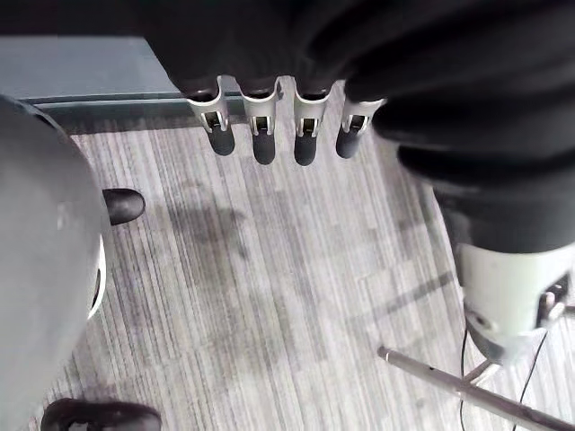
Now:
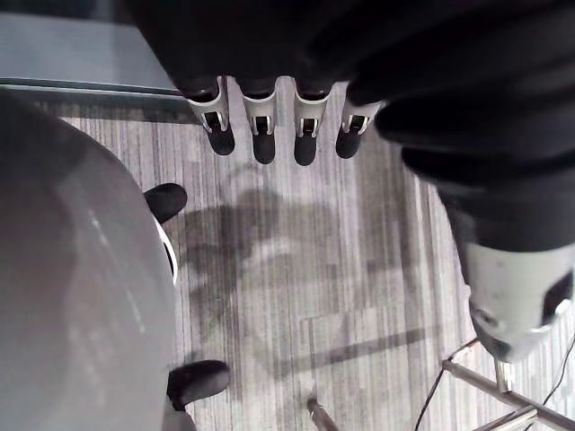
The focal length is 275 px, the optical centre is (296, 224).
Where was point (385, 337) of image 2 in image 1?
[424, 283]
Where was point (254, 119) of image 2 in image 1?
on the gripper
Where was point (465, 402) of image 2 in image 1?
hidden
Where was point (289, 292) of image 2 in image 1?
[345, 258]
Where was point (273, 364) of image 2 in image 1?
[345, 322]
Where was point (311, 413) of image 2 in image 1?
[385, 356]
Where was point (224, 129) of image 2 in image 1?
on the gripper
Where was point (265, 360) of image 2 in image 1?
[338, 320]
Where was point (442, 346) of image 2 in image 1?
hidden
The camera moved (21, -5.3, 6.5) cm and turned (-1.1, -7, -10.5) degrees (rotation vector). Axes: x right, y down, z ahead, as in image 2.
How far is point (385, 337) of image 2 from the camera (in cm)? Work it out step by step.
In image 1: (424, 283)
Lens distortion: small
Corrected for the turn = (424, 283) rotated by (1.1, 7, 10.5) degrees = (453, 308)
Parallax in x = 453 - 385 = 68 px
Pixels from centre = 453 - 296 = 157 px
Depth = (focal length * move right - pixels from centre * move ahead) / parallax = (275 * 21 - 157 * 6.5) / 68 = (5775 - 1020.5) / 68 = 4754.5 / 68 = 69.9 cm
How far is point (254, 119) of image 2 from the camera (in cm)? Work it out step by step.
In image 1: it moves with the camera, so can't triangulate
Estimated depth ≈ 14.4 cm
